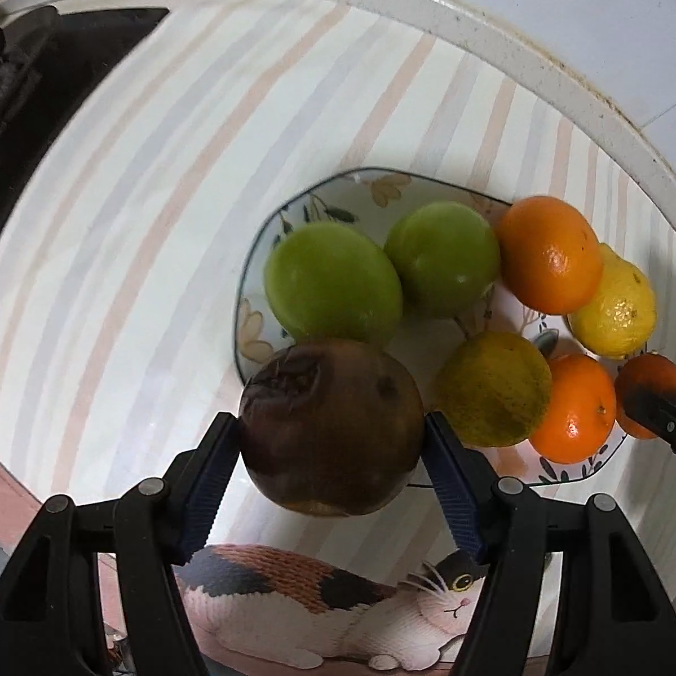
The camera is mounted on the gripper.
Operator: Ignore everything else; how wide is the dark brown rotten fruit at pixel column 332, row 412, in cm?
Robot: 5.4 cm.
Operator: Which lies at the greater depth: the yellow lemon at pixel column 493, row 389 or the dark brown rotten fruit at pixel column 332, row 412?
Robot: The yellow lemon.
